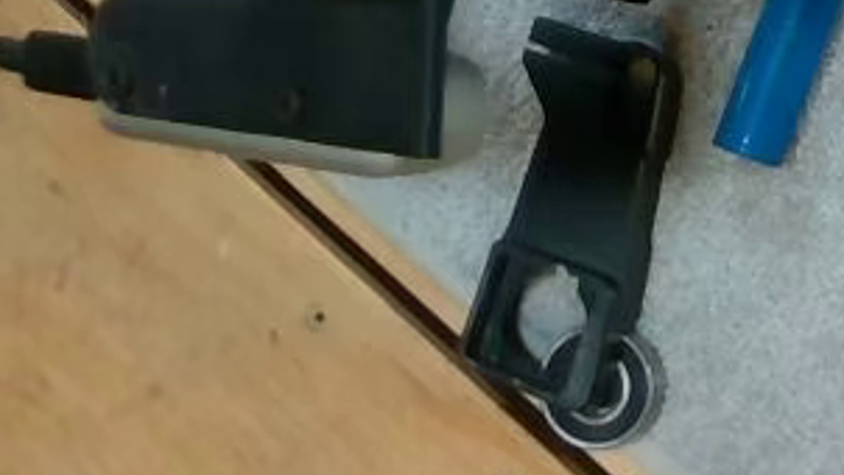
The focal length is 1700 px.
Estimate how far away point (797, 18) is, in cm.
40.7
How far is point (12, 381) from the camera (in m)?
0.495
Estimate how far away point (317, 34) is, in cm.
28.1
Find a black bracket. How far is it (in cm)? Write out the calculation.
Location: (582, 219)
Opposite edges: (537, 395), (614, 40)
Span in the image = √((614 − 537)² + (395 − 40)²) = 363 px
Physical span ≈ 9.1 cm
Distance from the camera = focal length × physical span / span in the image = 1700 × 9.1 / 363 = 42.6 cm
